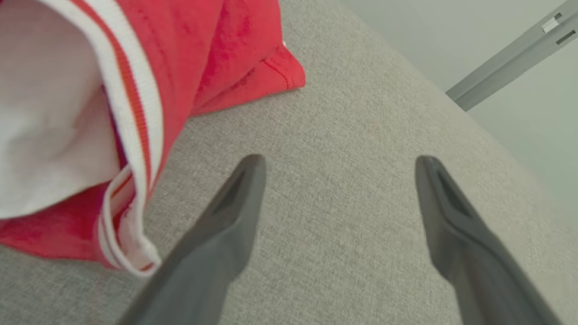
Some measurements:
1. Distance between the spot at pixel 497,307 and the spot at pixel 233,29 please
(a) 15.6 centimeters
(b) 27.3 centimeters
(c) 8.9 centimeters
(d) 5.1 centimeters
(a) 15.6 centimeters
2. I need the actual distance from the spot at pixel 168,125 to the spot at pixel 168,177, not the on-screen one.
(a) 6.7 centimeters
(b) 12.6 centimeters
(a) 6.7 centimeters
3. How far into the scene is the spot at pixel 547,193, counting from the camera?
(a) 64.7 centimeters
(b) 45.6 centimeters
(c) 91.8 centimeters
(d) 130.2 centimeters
(b) 45.6 centimeters
